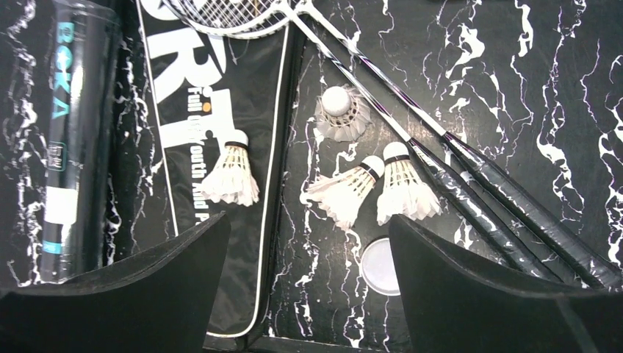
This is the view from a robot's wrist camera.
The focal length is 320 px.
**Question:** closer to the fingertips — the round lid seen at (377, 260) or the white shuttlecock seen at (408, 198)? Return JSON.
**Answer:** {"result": "white shuttlecock"}

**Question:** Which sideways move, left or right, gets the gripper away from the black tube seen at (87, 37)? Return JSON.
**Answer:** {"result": "right"}

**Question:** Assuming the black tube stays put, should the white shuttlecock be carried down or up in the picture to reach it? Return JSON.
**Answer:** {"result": "up"}

